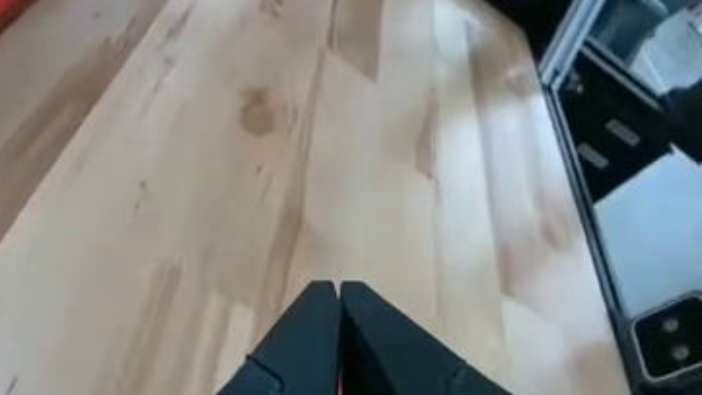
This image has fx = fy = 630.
depth order the spot at pixel column 333, row 359 vs the spot at pixel column 611, row 26 - farther = the spot at pixel column 611, row 26
the spot at pixel column 574, row 316 → the spot at pixel column 516, row 170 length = 4.6 inches
the spot at pixel column 345, row 300/the spot at pixel column 660, row 325 farther from lens = the spot at pixel column 660, row 325
the spot at pixel column 516, row 170 distance to camera = 17.9 inches
the spot at pixel column 660, row 325–the spot at pixel column 333, row 359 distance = 13.5 inches
depth to the spot at pixel column 382, row 148 = 14.2 inches
depth reading for the spot at pixel column 574, row 316 = 14.8 inches
